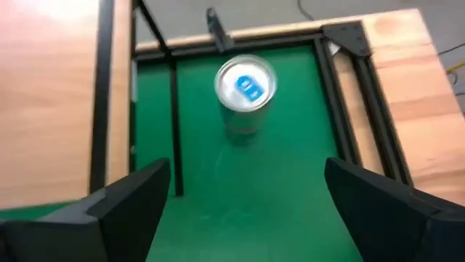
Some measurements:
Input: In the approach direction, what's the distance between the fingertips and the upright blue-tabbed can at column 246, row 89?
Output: Around 11 centimetres to go.
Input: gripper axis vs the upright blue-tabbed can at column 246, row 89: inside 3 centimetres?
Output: yes
